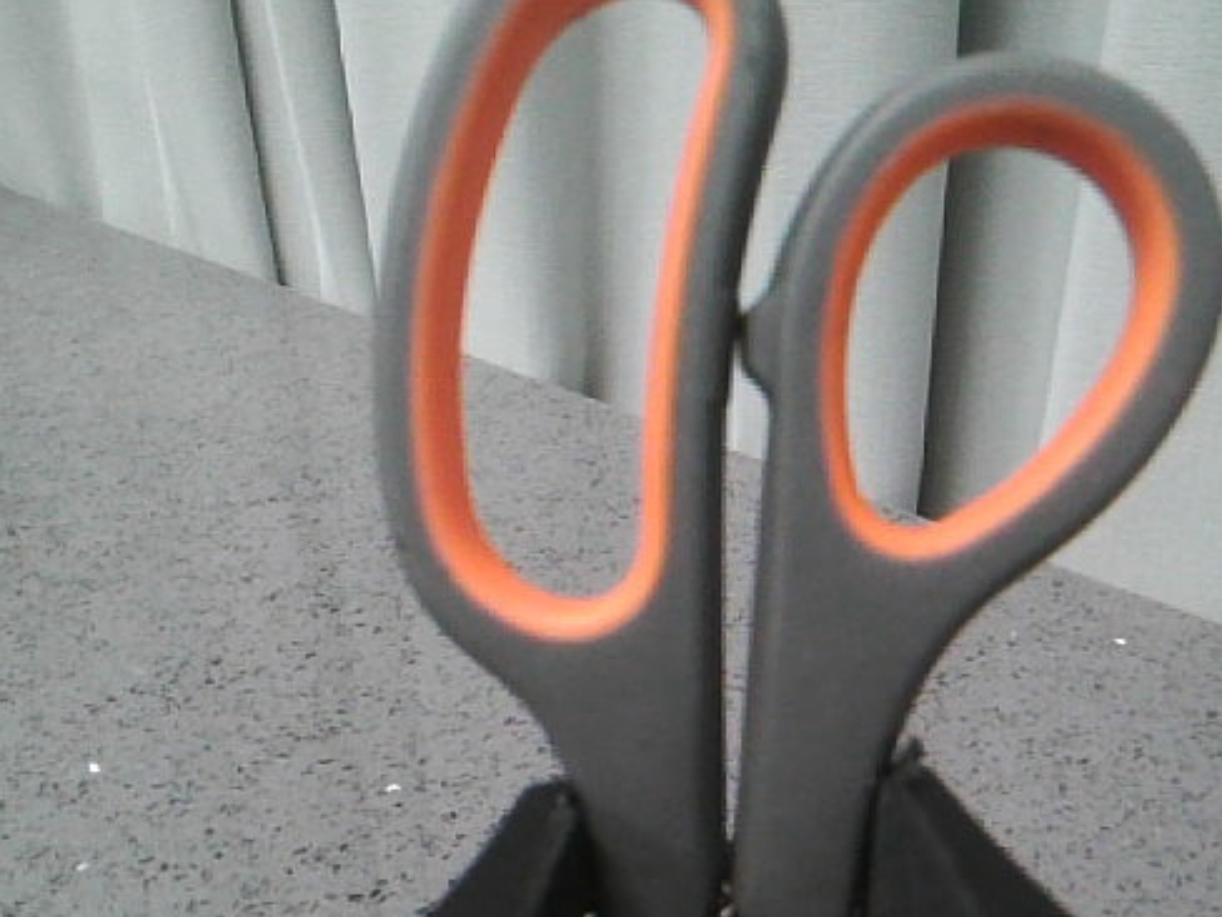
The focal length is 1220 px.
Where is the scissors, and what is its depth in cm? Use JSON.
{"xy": [862, 595], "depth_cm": 9.9}
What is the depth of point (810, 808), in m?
0.105
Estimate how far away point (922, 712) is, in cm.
33.0
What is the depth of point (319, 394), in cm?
48.0
